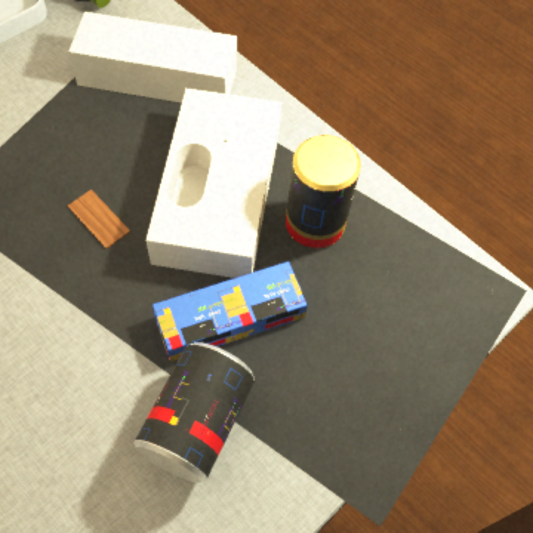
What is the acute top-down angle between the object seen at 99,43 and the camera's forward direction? 84°.
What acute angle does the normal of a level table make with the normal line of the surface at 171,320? 0°.
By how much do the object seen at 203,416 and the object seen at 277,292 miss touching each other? 0.006 metres.
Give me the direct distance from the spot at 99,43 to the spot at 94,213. 0.203 metres.
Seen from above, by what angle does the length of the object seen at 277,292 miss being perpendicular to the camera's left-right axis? 65°.
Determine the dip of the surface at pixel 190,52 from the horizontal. 0°.
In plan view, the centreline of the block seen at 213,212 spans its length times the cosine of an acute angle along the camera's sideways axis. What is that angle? 81°.
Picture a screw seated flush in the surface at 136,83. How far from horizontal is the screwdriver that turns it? 0°.
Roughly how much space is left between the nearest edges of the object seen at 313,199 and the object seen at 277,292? 0.039 metres.
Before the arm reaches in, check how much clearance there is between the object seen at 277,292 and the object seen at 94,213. 0.097 metres.
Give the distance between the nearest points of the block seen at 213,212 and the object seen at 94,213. 0.031 metres.
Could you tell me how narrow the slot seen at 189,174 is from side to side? 0.039 metres.
